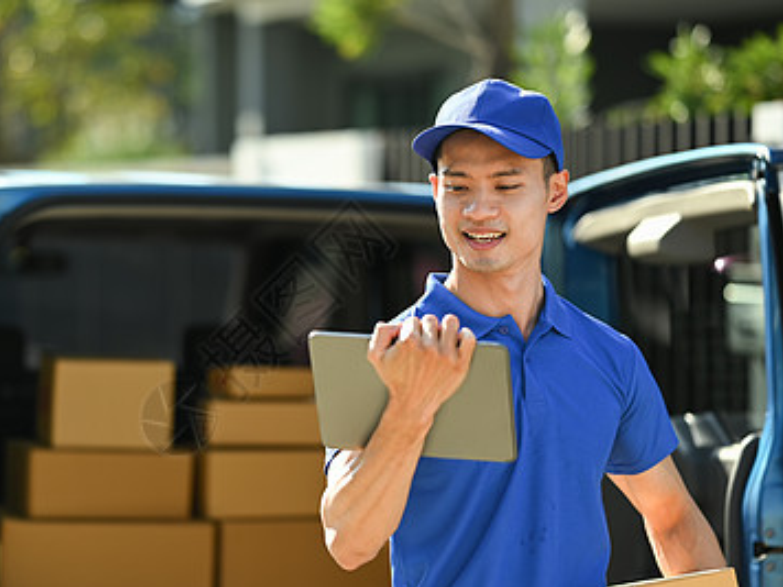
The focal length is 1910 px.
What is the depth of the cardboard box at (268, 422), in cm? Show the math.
Edge pixels: (203, 422), (318, 422)
True span ~ 29.9 cm
Span in the image = 318 - 203 = 115 px
Depth = focal length * true span / span in the image = 1910 * 29.9 / 115 = 496.6 cm
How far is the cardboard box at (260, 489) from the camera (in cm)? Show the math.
Edge pixels: (196, 485), (324, 484)
True span ~ 33.3 cm
Span in the image = sqrt((324 - 196)**2 + (485 - 484)**2) = 128 px
Depth = focal length * true span / span in the image = 1910 * 33.3 / 128 = 496.9 cm
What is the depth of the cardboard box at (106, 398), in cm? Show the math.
Edge pixels: (39, 403), (174, 403)
True span ~ 34.0 cm
Span in the image = 174 - 39 = 135 px
Depth = focal length * true span / span in the image = 1910 * 34.0 / 135 = 481.0 cm
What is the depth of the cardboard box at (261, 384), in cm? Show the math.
Edge pixels: (207, 382), (312, 382)
True span ~ 28.1 cm
Span in the image = 312 - 207 = 105 px
Depth = focal length * true span / span in the image = 1910 * 28.1 / 105 = 511.2 cm
